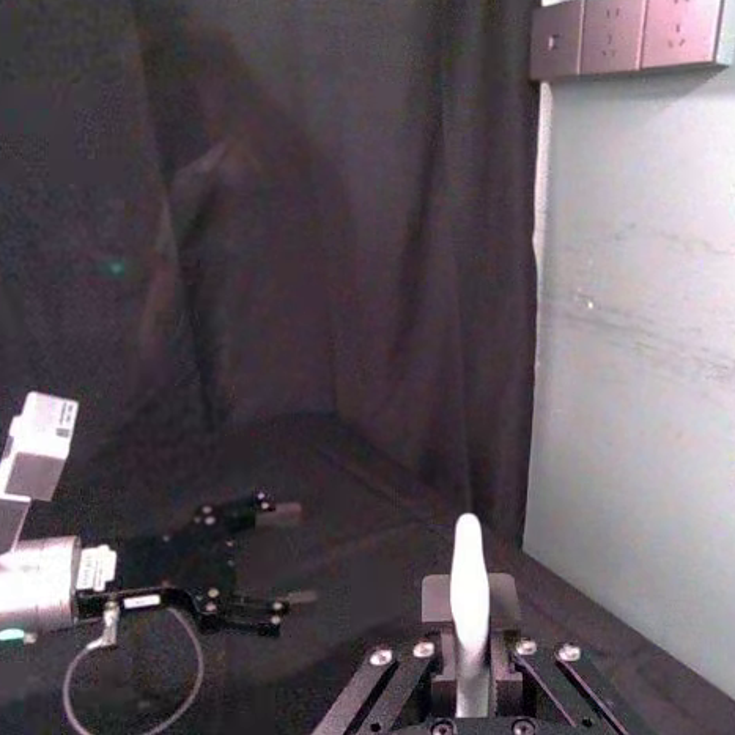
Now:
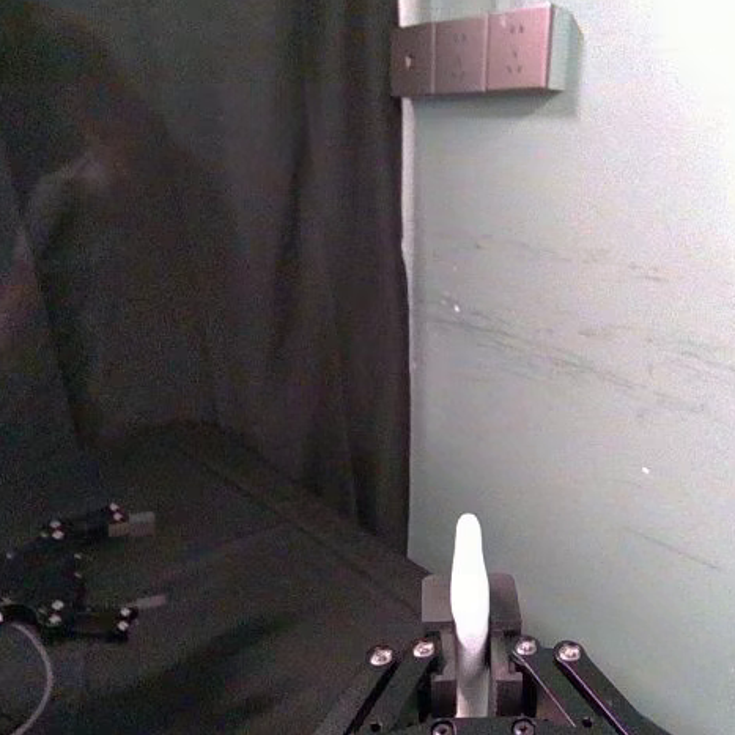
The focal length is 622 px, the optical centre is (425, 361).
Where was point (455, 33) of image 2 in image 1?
[607, 8]
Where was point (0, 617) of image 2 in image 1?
[159, 600]
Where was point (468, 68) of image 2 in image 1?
[620, 45]
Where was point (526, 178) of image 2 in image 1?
[680, 164]
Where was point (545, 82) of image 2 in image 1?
[712, 56]
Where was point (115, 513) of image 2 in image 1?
[262, 502]
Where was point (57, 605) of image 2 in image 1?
[213, 592]
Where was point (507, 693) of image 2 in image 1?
on the gripper
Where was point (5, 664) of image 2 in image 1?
[152, 644]
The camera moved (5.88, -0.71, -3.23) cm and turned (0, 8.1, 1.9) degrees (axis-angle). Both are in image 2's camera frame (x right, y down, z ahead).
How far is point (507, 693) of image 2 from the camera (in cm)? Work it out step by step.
Match in image 1: it moves with the camera, so can't triangulate
Depth ≈ 12.9 cm
